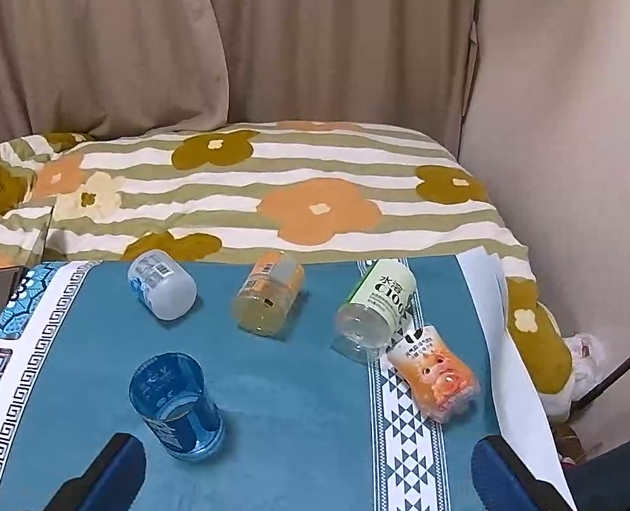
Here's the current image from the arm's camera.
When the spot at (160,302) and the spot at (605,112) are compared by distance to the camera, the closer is the spot at (160,302).
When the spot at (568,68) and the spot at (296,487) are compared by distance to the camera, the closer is the spot at (296,487).
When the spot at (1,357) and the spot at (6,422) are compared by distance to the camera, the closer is the spot at (6,422).
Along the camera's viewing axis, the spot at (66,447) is 30 cm out.
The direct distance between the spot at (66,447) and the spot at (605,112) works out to 110 cm.
